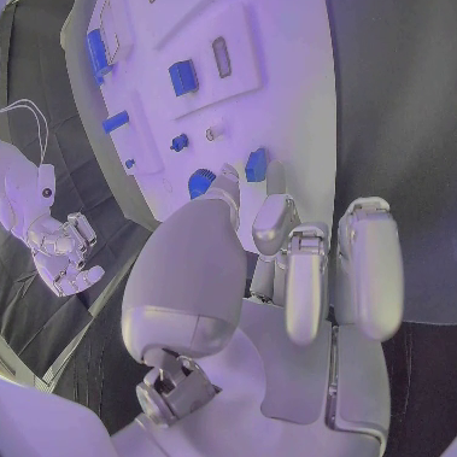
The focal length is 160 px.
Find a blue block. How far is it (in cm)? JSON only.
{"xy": [182, 74], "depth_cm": 11.0}
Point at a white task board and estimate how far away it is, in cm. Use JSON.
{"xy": [293, 109], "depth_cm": 10.7}
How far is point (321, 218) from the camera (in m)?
0.144
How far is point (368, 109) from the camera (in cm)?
8.4
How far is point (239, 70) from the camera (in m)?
0.103
